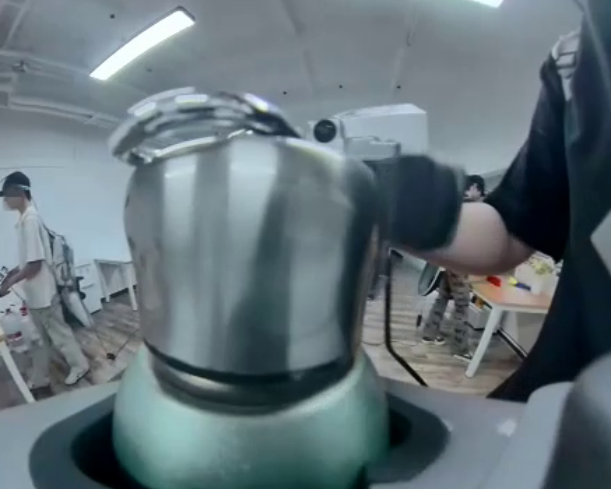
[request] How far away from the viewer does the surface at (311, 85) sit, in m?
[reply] roughly 3.814 m
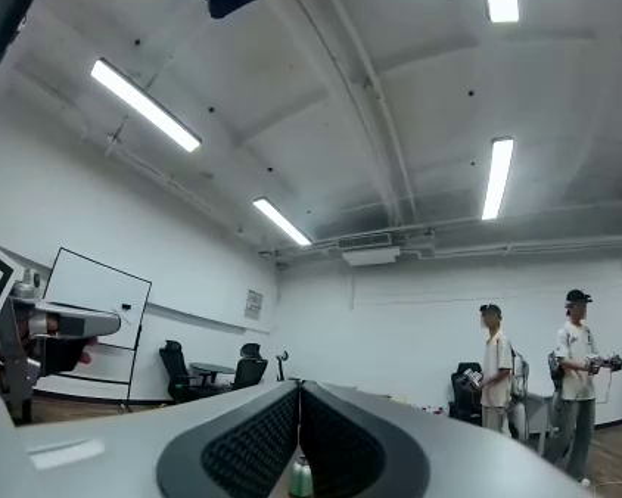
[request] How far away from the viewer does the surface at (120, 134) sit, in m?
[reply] roughly 2.286 m
